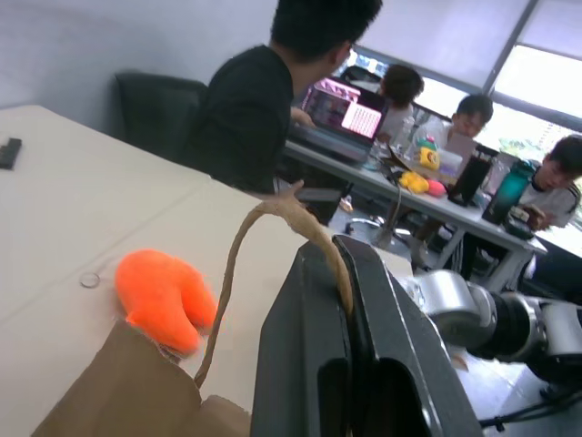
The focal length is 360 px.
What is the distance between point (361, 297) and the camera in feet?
0.215

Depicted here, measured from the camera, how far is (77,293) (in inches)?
14.89

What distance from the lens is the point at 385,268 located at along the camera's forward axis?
0.075 m

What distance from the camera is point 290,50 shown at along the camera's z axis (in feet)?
2.872

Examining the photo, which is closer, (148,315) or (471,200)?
(148,315)

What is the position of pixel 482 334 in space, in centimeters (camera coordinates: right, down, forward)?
(18.7, 11.0, 34.6)

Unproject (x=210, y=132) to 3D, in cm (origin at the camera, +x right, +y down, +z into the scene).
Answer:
(-19.7, -22.1, 88.9)

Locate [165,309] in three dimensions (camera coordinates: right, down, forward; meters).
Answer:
(-0.119, 0.083, 0.341)

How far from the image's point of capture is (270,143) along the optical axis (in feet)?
3.016

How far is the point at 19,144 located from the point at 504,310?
0.753 metres

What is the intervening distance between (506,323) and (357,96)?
4.161ft

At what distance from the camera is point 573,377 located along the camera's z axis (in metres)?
0.352

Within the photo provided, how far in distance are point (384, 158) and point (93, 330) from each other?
126.8 centimetres

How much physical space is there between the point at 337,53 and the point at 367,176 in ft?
1.695

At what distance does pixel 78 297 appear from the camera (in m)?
0.374

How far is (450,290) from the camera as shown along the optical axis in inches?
13.48

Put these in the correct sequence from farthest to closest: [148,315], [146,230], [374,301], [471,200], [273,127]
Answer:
[471,200] > [273,127] > [146,230] > [148,315] > [374,301]

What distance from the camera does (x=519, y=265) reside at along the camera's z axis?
125.3 cm

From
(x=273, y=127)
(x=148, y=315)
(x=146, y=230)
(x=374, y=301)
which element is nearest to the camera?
(x=374, y=301)

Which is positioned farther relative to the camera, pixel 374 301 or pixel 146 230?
pixel 146 230

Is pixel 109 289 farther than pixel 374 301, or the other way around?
pixel 109 289

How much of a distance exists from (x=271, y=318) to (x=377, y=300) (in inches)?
0.88

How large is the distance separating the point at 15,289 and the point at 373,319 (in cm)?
41.8
